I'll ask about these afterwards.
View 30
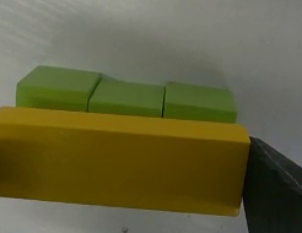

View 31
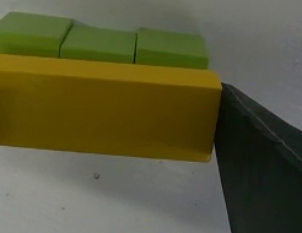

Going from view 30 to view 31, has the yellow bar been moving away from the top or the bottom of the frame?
The bottom.
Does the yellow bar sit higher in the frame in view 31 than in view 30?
Yes.
